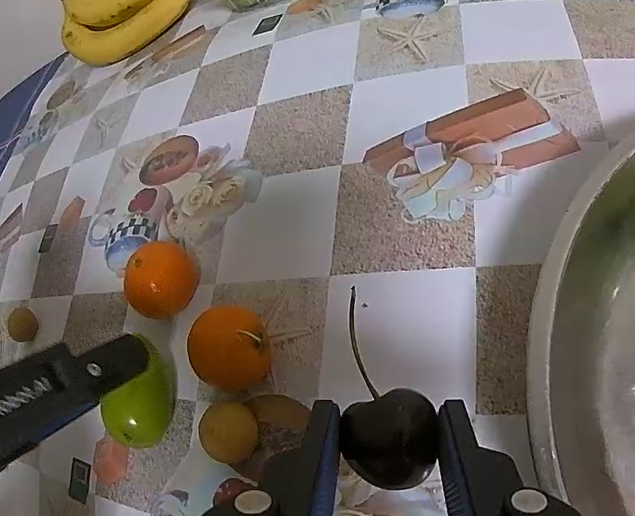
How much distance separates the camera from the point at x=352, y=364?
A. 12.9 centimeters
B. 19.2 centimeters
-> B
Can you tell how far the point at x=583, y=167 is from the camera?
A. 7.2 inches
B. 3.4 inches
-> A
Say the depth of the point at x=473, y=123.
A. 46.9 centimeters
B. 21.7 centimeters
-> B
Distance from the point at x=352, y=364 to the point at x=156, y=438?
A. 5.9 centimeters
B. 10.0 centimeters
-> B
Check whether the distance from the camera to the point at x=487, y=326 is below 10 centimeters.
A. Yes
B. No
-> B
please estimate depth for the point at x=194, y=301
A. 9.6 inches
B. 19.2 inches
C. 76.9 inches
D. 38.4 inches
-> A
